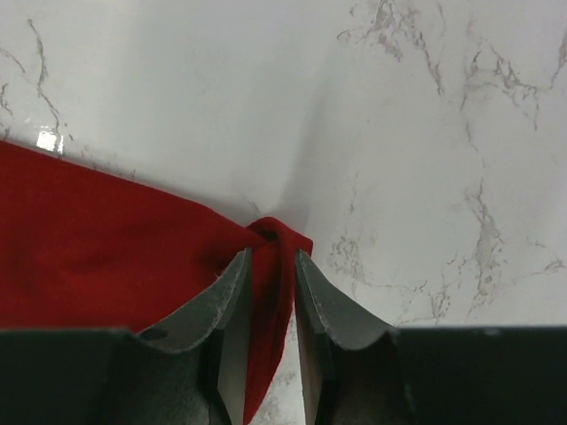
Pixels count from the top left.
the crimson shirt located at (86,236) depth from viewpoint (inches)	6.7
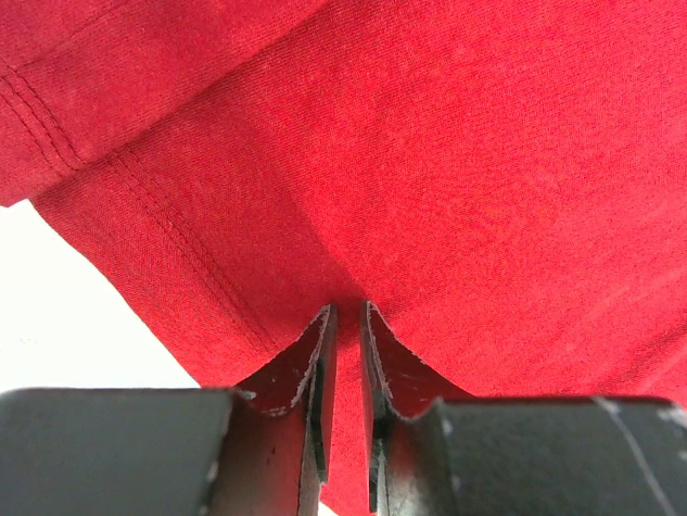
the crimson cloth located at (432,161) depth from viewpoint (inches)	5.1
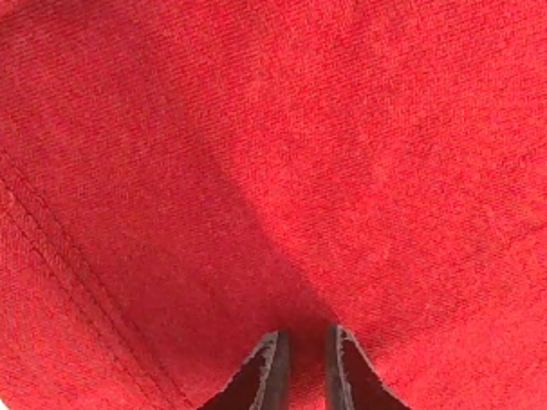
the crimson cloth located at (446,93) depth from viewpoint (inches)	5.1
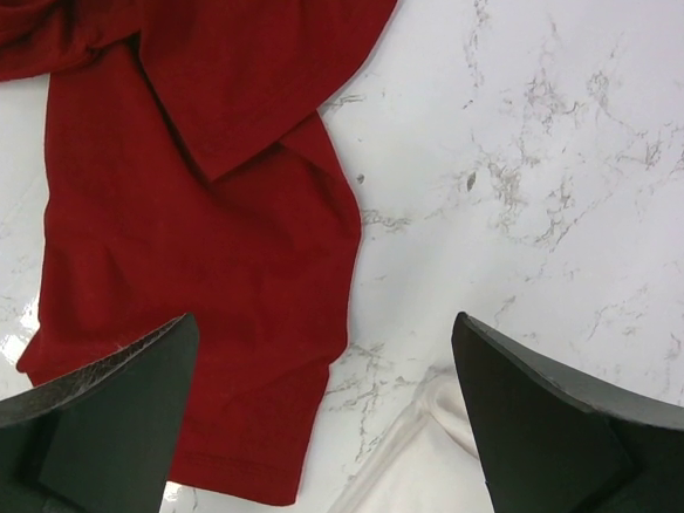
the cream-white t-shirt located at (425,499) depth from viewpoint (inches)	11.9
